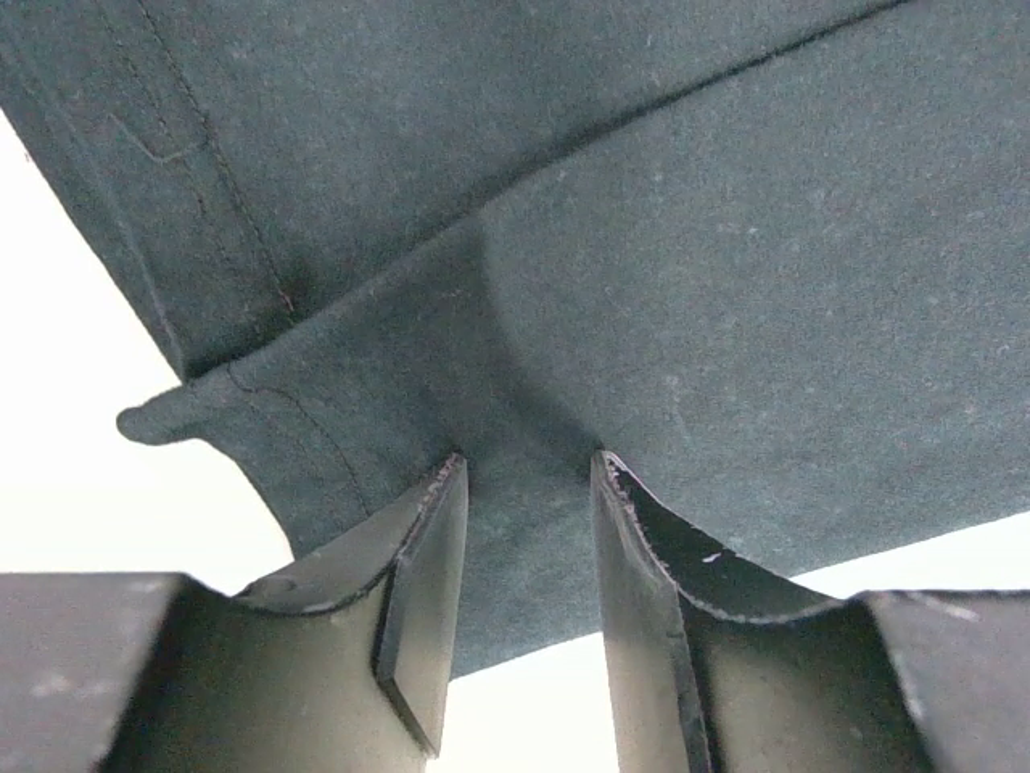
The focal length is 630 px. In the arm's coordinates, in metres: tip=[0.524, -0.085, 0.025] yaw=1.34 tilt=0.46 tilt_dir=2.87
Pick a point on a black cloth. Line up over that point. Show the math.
Black cloth: pixel (705, 240)
Going straight down, the gripper lands at: (527, 467)
Offset right in the image ≈ 0.035 m
Offset up in the image ≈ 0.055 m
Image right, in the arm's axes = (cos(yaw), sin(yaw)) = (cos(1.34), sin(1.34)) = (0.229, 0.973)
Image up, in the arm's axes = (-sin(yaw), cos(yaw)) = (-0.973, 0.229)
Move = offset right × image right + offset up × image up = 0.035 × (0.229, 0.973) + 0.055 × (-0.973, 0.229) = (-0.045, 0.047) m
Goal = tip + move = (0.524, -0.085) + (-0.045, 0.047) = (0.479, -0.038) m
Distance to move = √((-0.045)² + 0.047²) = 0.065 m
Lined up before moving (within 0.02 m)? 0.065 ≥ 0.02, so no
